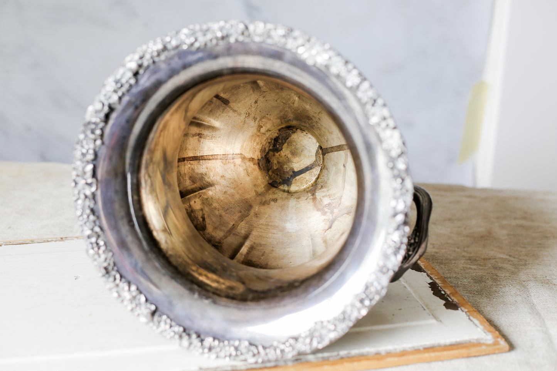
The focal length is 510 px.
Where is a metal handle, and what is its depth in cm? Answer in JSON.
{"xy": [417, 232], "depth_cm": 36.4}
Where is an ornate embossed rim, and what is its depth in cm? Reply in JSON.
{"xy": [309, 57], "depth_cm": 31.4}
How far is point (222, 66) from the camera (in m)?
0.321
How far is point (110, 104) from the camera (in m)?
0.325
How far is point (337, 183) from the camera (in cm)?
47.3
